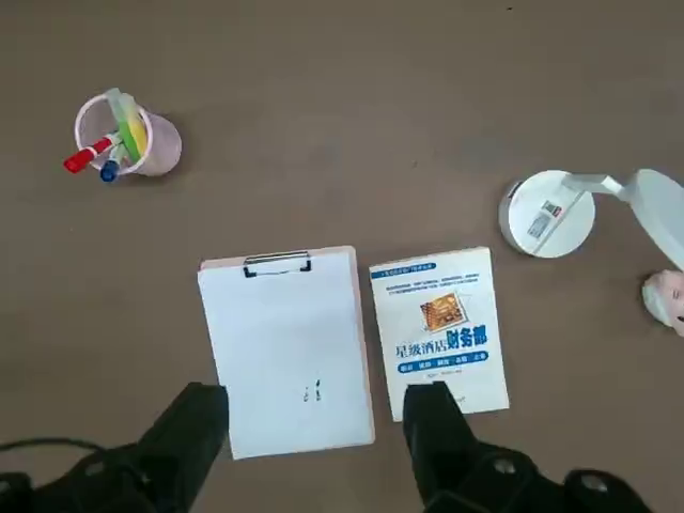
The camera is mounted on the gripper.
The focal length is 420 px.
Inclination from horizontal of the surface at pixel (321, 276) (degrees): 1
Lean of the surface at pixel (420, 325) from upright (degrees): 88
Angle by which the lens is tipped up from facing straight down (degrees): 8
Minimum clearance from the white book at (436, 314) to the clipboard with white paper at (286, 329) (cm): 1.8
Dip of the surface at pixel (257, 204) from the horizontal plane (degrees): 0
